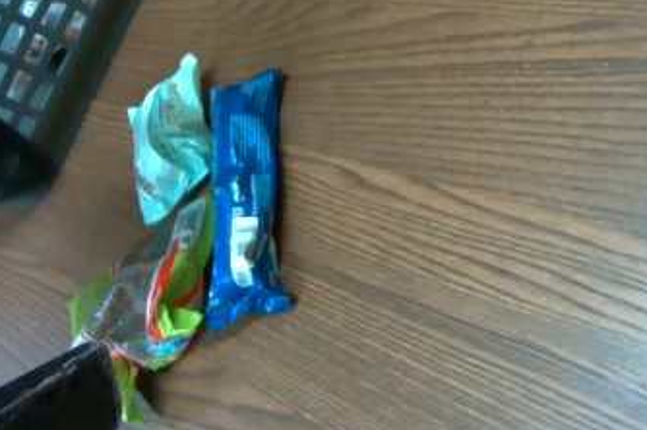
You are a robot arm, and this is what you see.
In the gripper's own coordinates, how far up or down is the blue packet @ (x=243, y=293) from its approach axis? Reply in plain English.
The up/down offset of the blue packet @ (x=243, y=293) from the tool axis, in the gripper's own frame, is 7.2 inches down.
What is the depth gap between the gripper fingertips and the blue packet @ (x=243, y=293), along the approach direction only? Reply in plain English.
In the pointing direction, the distance still to close between the jaws and the blue packet @ (x=243, y=293) is 10.2 inches.
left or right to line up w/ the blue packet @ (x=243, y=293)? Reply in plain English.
Compared with the jaws, the blue packet @ (x=243, y=293) is off to the left.
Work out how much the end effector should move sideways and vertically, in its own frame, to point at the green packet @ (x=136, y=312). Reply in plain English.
Aligning the claw with the green packet @ (x=136, y=312) in the gripper's own frame takes 7.4 inches left and 8.0 inches down.
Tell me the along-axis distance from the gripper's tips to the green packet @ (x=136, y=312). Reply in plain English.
The along-axis distance from the fingertips to the green packet @ (x=136, y=312) works out to 10.3 inches.
